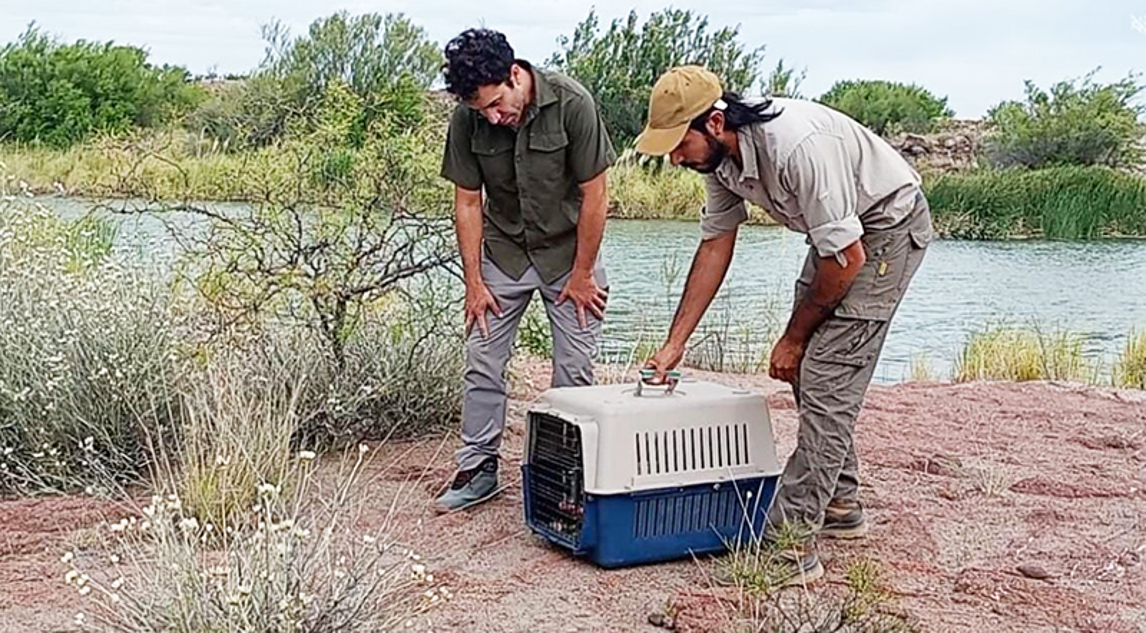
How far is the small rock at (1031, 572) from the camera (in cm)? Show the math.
Edge pixels: (1015, 569), (1049, 573)
Physical span ≈ 9.9 cm
Span in the image = √((1049 − 1015)² + (573 − 569)²) = 34 px
Focal length ≈ 1480 px
Distance = focal length × physical span / span in the image = 1480 × 9.9 / 34 = 430.9 cm
